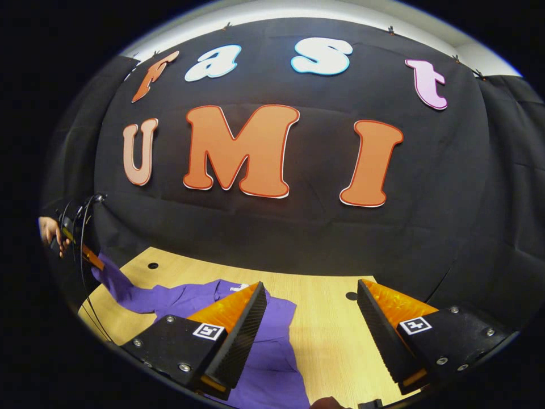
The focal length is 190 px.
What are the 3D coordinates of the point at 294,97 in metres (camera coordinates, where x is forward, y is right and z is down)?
(0.426, 0.046, -0.339)

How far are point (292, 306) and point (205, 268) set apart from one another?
402mm

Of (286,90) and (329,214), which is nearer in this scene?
(286,90)

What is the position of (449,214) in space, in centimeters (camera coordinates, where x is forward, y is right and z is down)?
(47.2, 69.8, 4.0)

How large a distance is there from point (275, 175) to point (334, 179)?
6.82 inches

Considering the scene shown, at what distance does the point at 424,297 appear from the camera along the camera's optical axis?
0.586 m

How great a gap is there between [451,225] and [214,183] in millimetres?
939

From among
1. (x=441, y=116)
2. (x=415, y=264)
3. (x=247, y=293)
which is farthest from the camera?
(x=415, y=264)

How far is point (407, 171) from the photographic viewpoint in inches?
18.01

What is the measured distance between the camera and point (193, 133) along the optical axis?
49.6 centimetres

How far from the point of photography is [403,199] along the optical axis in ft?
1.634

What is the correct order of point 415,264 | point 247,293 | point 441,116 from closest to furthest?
point 247,293, point 441,116, point 415,264

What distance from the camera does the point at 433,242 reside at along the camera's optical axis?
528 mm

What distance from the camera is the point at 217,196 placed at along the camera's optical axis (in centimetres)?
58.0

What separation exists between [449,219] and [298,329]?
74.2cm

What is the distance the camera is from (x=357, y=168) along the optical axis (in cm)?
48.2

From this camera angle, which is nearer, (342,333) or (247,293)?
(247,293)

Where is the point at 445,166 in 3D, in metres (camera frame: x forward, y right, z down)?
(0.412, 0.600, -0.164)

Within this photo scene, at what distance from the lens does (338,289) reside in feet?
1.969

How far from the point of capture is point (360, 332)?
1.187 ft

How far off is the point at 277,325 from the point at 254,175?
49.8 cm

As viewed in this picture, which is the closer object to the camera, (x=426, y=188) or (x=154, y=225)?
(x=426, y=188)

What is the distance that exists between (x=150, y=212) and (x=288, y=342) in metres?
0.739
